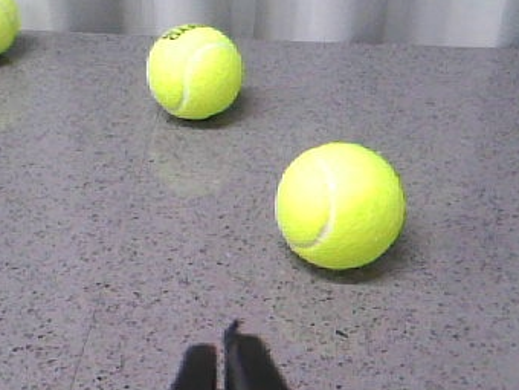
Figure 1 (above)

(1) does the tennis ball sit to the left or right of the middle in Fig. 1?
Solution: right
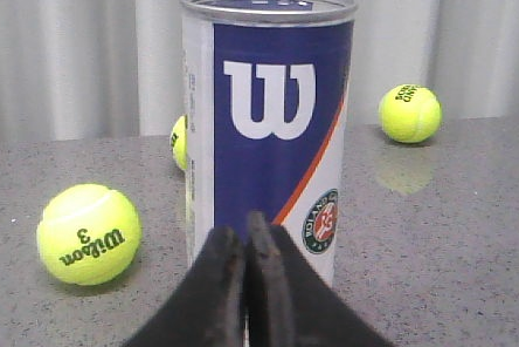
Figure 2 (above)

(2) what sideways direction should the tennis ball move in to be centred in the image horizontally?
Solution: right
